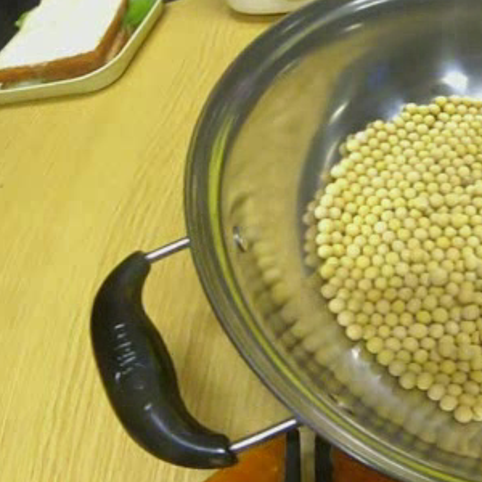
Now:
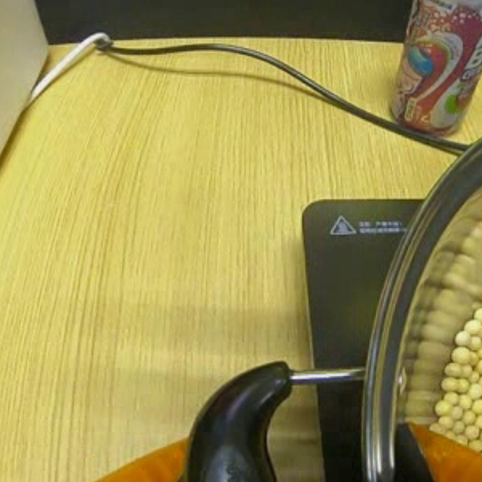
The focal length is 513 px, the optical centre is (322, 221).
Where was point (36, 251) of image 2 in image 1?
hidden
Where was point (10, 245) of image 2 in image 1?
hidden
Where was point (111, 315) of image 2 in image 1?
out of view
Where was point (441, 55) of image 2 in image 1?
out of view
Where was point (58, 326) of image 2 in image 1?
out of view
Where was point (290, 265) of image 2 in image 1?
out of view
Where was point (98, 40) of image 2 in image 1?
out of view
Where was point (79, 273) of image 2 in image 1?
out of view
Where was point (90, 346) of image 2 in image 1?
out of view
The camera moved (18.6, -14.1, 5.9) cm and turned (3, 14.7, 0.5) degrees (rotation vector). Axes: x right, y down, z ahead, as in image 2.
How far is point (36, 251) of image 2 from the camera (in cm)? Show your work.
Match in image 1: hidden, so can't triangulate
Depth ~ 28.0 cm
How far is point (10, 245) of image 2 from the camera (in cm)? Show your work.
Match in image 1: hidden, so can't triangulate
Depth ~ 28.0 cm
